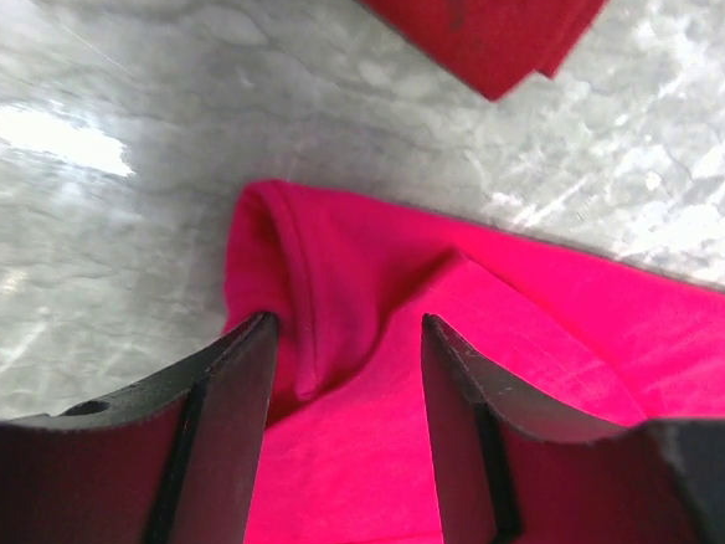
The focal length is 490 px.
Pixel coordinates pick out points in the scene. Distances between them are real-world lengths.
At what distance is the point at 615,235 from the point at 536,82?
0.269 feet

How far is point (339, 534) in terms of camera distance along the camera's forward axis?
0.805 ft

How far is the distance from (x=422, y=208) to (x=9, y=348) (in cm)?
13.9

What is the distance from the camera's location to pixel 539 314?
19.5 cm

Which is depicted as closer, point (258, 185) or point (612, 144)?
point (258, 185)

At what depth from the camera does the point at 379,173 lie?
0.155m

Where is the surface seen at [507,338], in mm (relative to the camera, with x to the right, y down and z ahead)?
(58, 27, 196)

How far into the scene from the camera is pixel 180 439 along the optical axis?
76 millimetres

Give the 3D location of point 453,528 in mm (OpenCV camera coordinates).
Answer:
(18, 50, 95)

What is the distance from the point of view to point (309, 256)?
0.144 m

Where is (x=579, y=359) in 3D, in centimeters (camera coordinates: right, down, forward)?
(9.7, 3.9, 21.5)

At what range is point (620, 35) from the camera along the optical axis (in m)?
0.153

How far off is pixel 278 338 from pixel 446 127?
0.279ft

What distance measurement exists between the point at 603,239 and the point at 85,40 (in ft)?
0.629

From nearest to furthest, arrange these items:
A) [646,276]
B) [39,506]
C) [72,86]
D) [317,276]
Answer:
[39,506]
[72,86]
[317,276]
[646,276]

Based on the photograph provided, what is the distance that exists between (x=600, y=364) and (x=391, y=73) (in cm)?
16.4

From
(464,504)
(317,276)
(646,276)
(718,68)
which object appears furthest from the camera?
(646,276)

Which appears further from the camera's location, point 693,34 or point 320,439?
point 320,439

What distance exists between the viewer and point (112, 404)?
77 mm

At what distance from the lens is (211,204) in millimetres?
145

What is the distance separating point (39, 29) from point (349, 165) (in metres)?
0.084

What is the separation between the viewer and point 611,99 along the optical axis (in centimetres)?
16.5

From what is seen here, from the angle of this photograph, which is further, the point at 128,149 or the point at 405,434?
the point at 405,434
